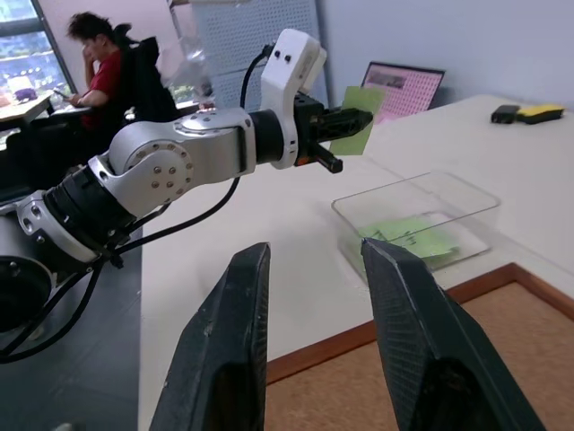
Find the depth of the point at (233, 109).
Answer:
roughly 303 millimetres
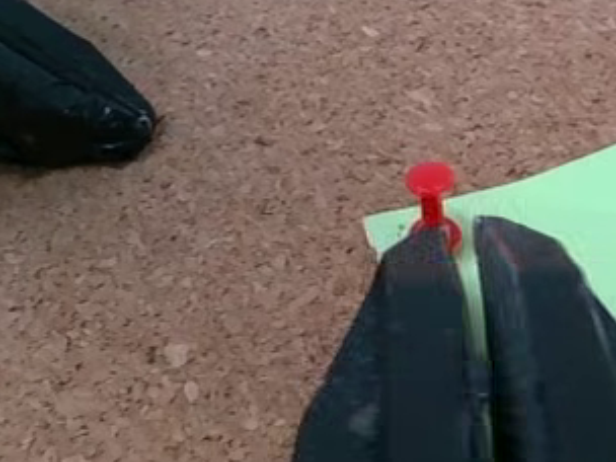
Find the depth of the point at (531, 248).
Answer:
roughly 87 millimetres
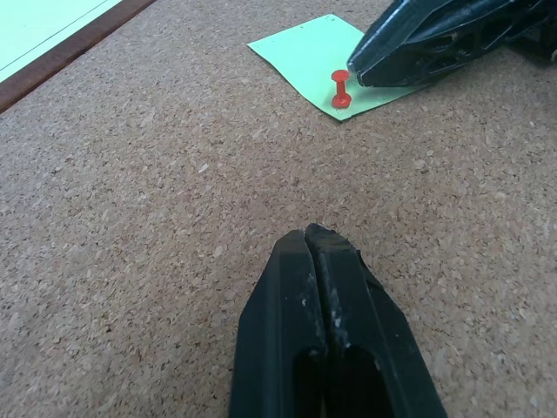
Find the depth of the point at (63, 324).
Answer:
roughly 97 millimetres
